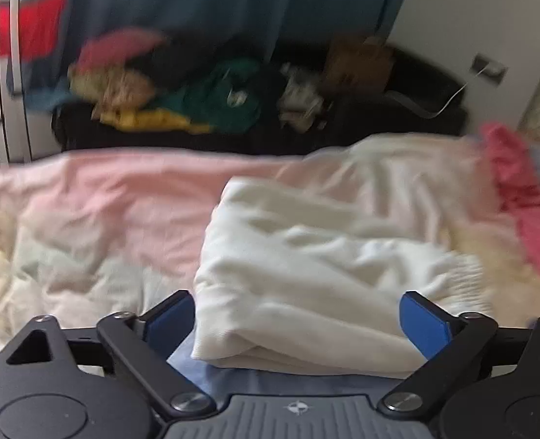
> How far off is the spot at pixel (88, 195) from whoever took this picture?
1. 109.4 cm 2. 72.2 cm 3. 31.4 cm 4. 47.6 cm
4.
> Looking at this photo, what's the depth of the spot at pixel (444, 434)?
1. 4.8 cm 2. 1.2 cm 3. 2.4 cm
1.
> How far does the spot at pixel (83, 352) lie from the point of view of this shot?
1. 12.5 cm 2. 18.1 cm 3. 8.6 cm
3.
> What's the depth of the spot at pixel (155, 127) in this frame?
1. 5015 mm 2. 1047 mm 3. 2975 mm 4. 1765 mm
2.
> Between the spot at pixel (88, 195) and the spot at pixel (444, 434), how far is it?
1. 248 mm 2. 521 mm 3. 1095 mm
2.
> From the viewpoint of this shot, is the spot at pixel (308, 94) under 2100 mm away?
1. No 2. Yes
2.
